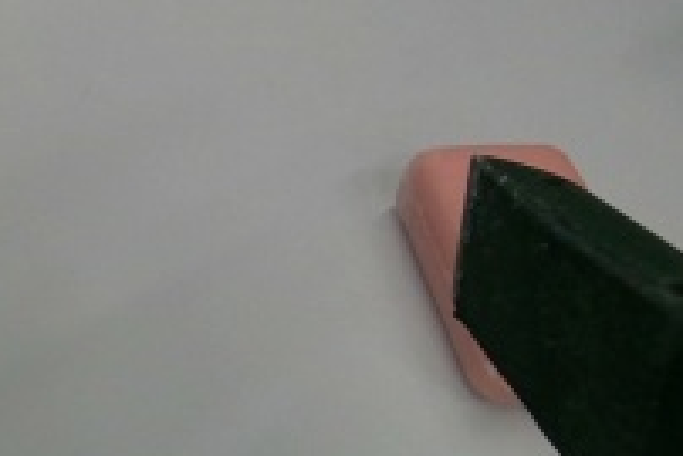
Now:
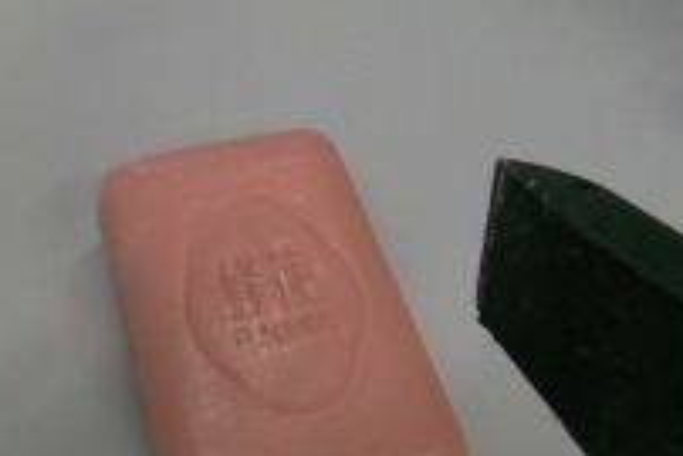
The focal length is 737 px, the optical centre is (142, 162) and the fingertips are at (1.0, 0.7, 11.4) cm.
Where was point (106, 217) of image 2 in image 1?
[413, 184]
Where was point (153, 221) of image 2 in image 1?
[454, 186]
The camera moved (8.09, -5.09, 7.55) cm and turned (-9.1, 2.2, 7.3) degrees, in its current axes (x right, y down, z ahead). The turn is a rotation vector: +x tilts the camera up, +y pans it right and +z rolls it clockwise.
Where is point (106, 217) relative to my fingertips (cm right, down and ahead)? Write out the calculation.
In image 1: (413, 184)
Lens distortion: small
With the camera's turn undone = (413, 184) rotated by (9.1, -2.2, -7.3) degrees = (377, 34)
Parallax in x = 377 - 106 = 271 px
Pixels from centre = 377 - 142 = 235 px
Depth = (focal length × move right - pixels from centre × move ahead) / parallax = (737 × 8.09 - 235 × 7.55) / 271 = (5962.33 - 1774.25) / 271 = 4188.08 / 271 = 15.5 cm
Right of the camera = (x - centre x) × depth / focal length = (106 - 142) × 15.5 / 737 = -0.8 cm
Down from the camera = (y - centre y) × depth / focal length = (217 - 162) × 15.5 / 737 = 1.2 cm
From the fingertips = (right, down, depth) - fingertips = (-0.8, 1.2, 15.5) - (1.0, 0.7, 11.4) = (-1.8, 0.5, 4.1) cm
If I closed now, would that point be between the fingertips? no
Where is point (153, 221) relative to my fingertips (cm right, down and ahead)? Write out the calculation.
In image 1: (454, 186)
Lens distortion: small
With the camera's turn undone = (454, 186) rotated by (9.1, -2.2, -7.3) degrees = (418, 31)
Parallax in x = 418 - 153 = 265 px
Pixels from centre = 418 - 142 = 276 px
Depth = (focal length × move right - pixels from centre × move ahead) / parallax = (737 × 8.09 - 276 × 7.55) / 265 = (5962.33 - 2083.8) / 265 = 3878.53 / 265 = 14.6 cm
Right of the camera = (x - centre x) × depth / focal length = (153 - 142) × 14.6 / 737 = 0.2 cm
Down from the camera = (y - centre y) × depth / focal length = (221 - 162) × 14.6 / 737 = 1.2 cm
From the fingertips = (right, down, depth) - fingertips = (0.2, 1.2, 14.6) - (1.0, 0.7, 11.4) = (-0.8, 0.5, 3.2) cm
If I closed now, would that point be between the fingertips? no
